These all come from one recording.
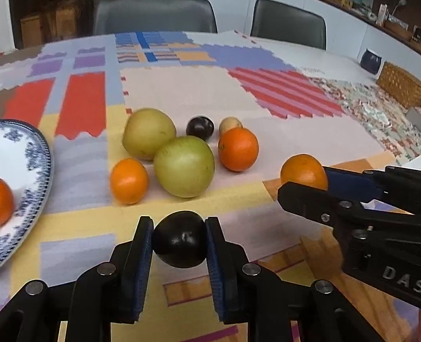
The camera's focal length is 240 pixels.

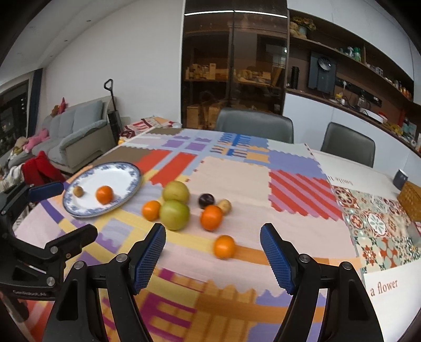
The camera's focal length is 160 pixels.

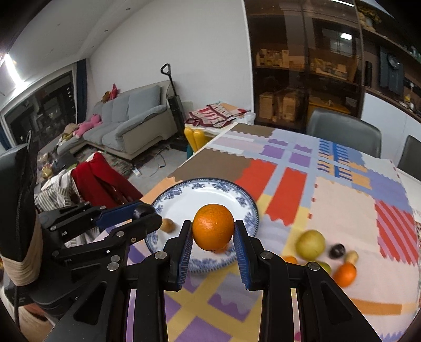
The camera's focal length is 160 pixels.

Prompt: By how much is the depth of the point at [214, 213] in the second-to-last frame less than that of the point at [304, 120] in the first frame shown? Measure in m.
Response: 0.098 meters.

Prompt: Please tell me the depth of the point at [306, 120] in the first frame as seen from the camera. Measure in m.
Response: 0.339 meters.

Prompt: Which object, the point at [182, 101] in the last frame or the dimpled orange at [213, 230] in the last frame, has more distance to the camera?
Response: The point at [182, 101] in the last frame.

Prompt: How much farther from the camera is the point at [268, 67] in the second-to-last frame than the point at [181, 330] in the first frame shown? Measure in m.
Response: 0.906 meters.

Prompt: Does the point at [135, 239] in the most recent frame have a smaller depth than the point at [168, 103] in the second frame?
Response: Yes.

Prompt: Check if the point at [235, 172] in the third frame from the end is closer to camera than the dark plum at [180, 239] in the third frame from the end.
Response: No.

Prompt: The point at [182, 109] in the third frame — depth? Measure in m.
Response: 1.823 meters.

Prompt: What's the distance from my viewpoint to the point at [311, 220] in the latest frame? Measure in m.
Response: 0.264 meters.

